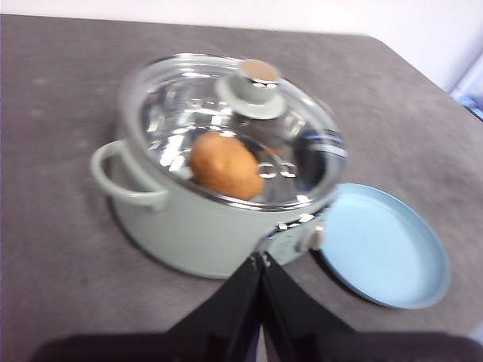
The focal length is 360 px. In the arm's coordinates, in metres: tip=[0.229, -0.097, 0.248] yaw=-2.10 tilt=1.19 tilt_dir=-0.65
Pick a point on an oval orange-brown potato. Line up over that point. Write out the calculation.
Oval orange-brown potato: pixel (226, 166)
Spot straight below the gripper: below the image
Gap right in the image ≈ 0.004 m
Gap up in the image ≈ 0.215 m
Image right, in the arm's axes = (cos(yaw), sin(yaw)) = (cos(-2.10), sin(-2.10)) = (-0.505, -0.863)
Image up, in the arm's axes = (-sin(yaw), cos(yaw)) = (0.863, -0.505)
Move = gap right · image right + gap up · image up = 0.004 · (-0.505, -0.863) + 0.215 · (0.863, -0.505) = (0.184, -0.112) m
Target = tip + move = (0.229, -0.097) + (0.184, -0.112) = (0.413, -0.209) m
Distance to move = √(0.184² + (-0.112)²) = 0.215 m
Lined up before moving (within 0.02 m)? 0.215 ≥ 0.02, so no
